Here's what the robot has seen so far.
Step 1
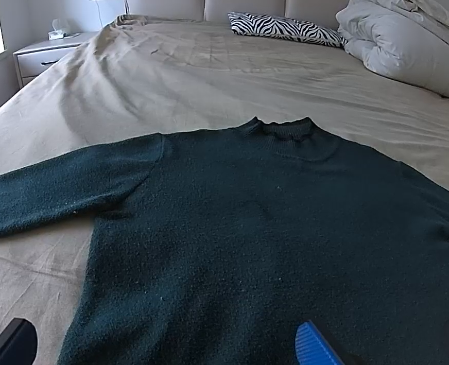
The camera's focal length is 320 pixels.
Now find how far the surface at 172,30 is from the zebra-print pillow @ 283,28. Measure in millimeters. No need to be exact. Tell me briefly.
~533 mm

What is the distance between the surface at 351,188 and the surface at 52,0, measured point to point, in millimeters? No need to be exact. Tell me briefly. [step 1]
Approximately 2231 mm.

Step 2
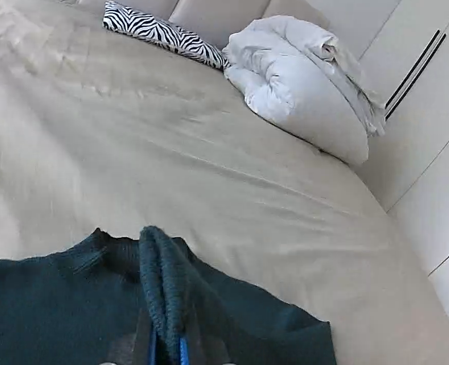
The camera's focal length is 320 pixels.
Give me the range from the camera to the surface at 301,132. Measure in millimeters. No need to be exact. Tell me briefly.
I'd estimate 1135 mm.

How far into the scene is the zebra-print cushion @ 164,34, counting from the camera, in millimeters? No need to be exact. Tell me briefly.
Maybe 1194 mm.

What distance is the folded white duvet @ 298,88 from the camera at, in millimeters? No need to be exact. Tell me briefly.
1029 mm, roughly.

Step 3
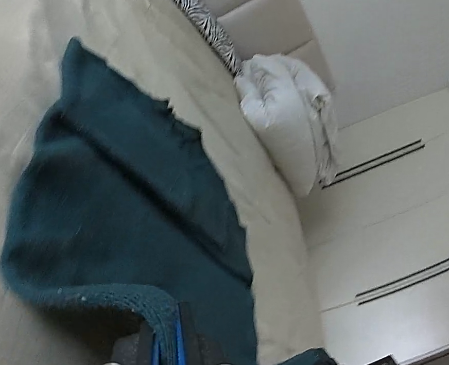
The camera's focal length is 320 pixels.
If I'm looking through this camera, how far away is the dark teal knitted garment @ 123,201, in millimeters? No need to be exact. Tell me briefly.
316 mm or so.

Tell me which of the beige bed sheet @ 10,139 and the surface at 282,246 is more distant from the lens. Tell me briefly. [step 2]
The surface at 282,246.

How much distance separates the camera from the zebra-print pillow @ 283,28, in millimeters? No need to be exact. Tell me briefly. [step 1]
Its depth is about 1404 mm.

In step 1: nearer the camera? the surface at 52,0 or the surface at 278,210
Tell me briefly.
The surface at 278,210 is closer.

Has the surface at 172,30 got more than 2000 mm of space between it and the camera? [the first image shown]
nope

